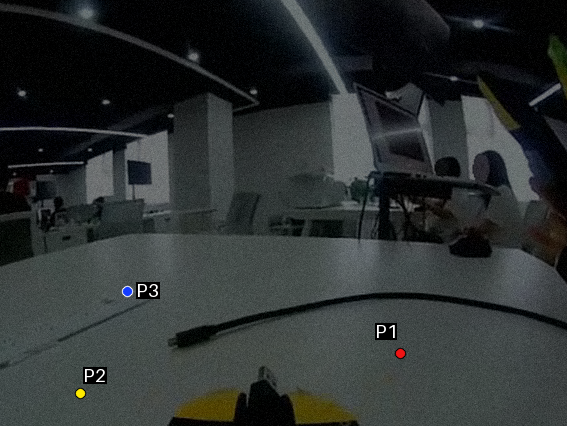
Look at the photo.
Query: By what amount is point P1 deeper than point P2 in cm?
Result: Something like 5.6 cm.
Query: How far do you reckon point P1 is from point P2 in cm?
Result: Roughly 20.3 cm.
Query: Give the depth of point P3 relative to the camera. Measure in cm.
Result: Point P3 sits about 28.0 cm away.
